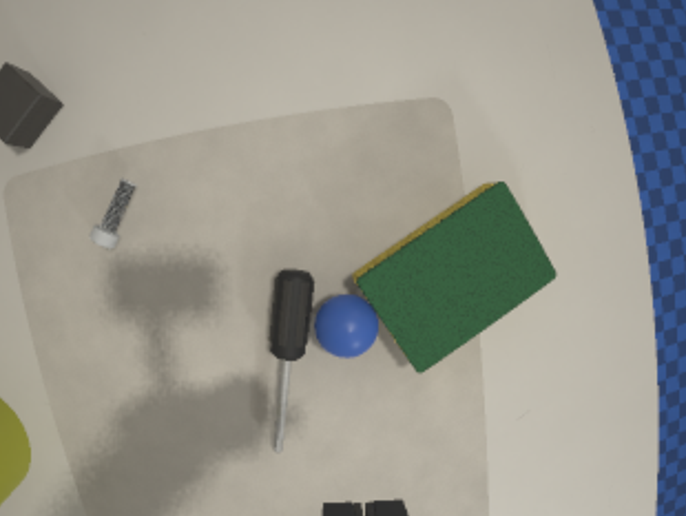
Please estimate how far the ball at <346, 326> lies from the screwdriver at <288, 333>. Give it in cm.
4

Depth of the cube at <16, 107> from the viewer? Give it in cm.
29

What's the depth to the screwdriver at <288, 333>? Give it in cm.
33

